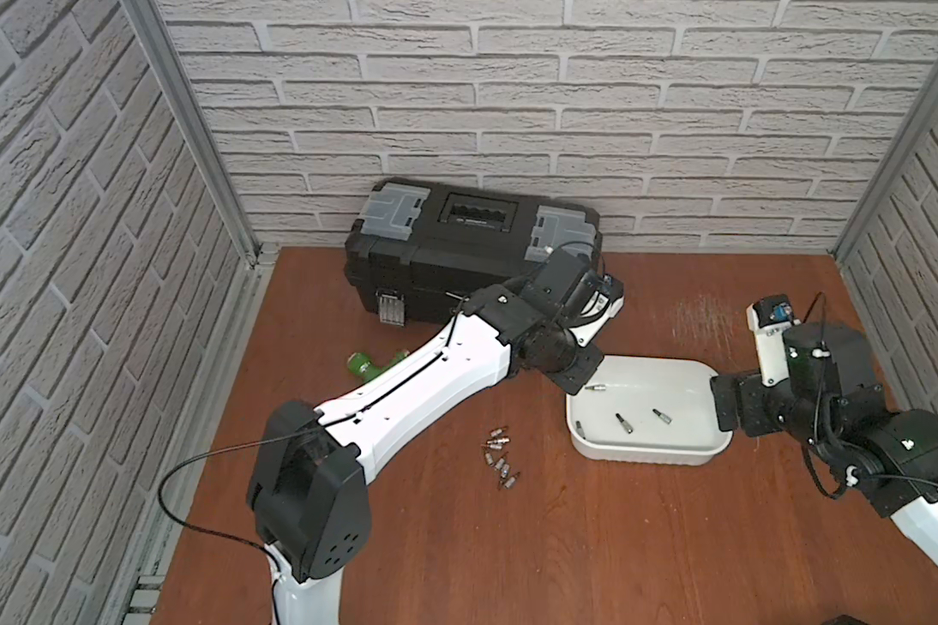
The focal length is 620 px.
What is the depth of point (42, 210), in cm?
71.4
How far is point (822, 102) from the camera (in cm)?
101.8
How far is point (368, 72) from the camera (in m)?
0.974
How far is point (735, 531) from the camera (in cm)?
88.5
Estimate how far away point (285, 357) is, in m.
1.068
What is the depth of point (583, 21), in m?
0.914
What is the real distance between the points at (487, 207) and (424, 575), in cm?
57.6
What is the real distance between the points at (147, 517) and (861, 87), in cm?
129.8
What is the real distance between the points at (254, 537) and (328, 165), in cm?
62.7
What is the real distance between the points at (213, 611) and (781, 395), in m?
0.759
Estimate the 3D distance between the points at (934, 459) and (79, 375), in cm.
92.3
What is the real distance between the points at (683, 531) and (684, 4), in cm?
75.7
